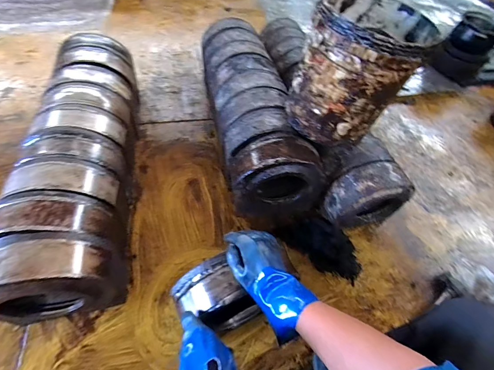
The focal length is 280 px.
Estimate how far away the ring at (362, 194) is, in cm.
90.0
